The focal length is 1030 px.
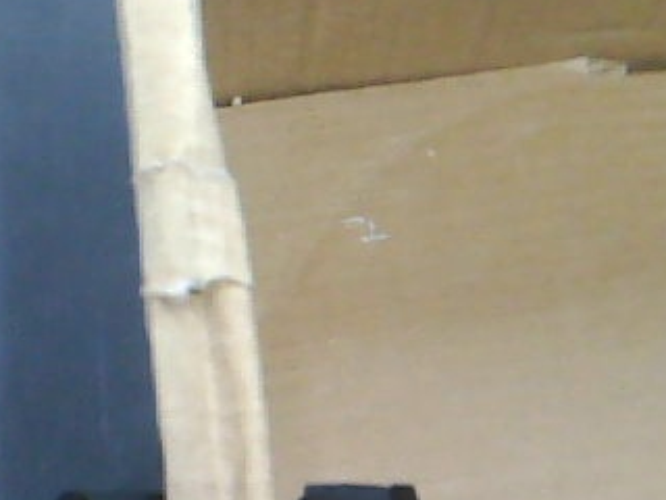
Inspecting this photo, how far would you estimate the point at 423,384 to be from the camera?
12.32 inches

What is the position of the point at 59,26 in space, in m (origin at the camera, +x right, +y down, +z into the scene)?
(-0.155, -0.128, 0.573)

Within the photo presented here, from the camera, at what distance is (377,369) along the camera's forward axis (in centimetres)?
31.4

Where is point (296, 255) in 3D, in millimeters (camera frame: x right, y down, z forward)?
(-12, 2, 330)

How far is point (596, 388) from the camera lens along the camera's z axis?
1.053 feet

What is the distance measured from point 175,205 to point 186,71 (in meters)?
0.018

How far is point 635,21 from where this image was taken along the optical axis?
34.5 cm

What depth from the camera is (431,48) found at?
0.336 meters

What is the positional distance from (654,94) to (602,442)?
4.96 inches

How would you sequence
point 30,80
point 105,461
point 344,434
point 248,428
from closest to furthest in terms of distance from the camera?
point 248,428 → point 344,434 → point 105,461 → point 30,80

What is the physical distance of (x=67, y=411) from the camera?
0.442 m

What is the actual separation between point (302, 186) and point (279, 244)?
0.021 m

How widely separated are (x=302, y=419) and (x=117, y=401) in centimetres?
14.4

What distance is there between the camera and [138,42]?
4.49 inches

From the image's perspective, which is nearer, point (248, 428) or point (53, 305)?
point (248, 428)

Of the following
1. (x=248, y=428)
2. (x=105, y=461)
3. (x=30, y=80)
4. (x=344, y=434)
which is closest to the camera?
(x=248, y=428)

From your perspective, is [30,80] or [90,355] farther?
[30,80]

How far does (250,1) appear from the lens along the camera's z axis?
0.981ft

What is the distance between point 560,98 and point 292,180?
3.77 inches

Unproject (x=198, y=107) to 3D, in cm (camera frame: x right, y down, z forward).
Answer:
(-1.5, -1.6, 11.1)

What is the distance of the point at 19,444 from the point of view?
44.8cm

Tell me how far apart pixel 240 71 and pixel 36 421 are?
20.6cm

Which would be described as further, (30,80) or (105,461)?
(30,80)
